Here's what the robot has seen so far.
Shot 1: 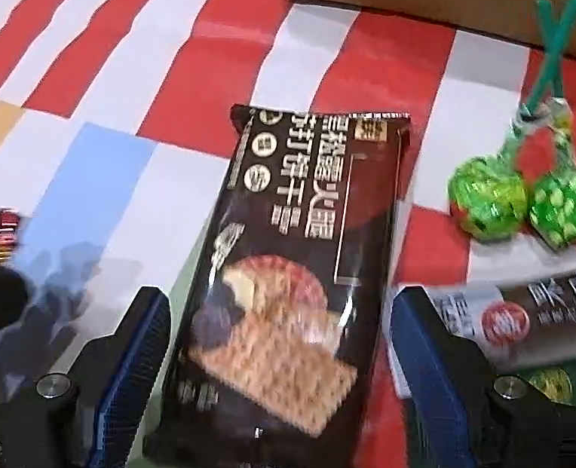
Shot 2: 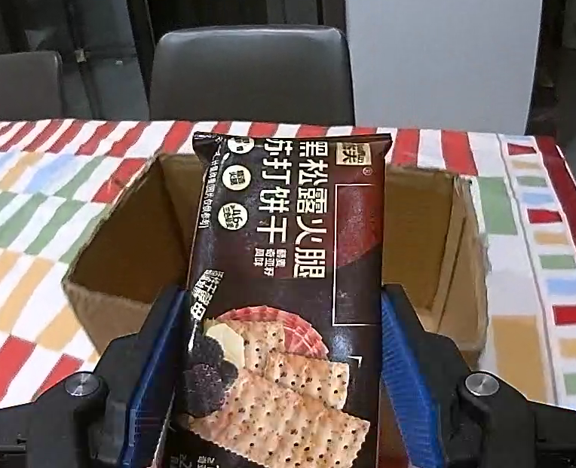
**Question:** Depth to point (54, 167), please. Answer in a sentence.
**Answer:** I'd estimate 0.644 metres.

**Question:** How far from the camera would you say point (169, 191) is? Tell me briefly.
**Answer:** 0.365 metres or so.

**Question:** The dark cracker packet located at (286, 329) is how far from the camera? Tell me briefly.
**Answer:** Roughly 0.108 metres from the viewpoint.

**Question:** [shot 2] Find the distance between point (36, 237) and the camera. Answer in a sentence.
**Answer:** The camera is 0.519 metres from point (36, 237).

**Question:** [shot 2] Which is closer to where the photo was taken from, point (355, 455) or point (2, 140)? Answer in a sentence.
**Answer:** Pretty sure it's point (355, 455).

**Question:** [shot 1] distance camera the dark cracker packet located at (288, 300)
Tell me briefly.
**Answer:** About 0.124 metres from the camera.

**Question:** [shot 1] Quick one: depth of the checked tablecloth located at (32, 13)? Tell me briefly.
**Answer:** Approximately 0.219 metres.

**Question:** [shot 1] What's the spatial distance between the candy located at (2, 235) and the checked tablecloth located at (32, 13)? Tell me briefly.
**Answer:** Roughly 0.177 metres.

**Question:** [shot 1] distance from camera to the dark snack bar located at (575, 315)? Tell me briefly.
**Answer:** 0.110 metres.

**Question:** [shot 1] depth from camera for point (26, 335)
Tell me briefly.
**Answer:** Approximately 0.144 metres.

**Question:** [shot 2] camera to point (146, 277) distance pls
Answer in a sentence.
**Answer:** Point (146, 277) sits about 0.348 metres away.

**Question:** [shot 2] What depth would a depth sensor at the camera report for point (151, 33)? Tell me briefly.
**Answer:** Maybe 1.524 metres.

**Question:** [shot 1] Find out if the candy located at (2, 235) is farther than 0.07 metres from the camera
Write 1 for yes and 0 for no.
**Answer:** 1

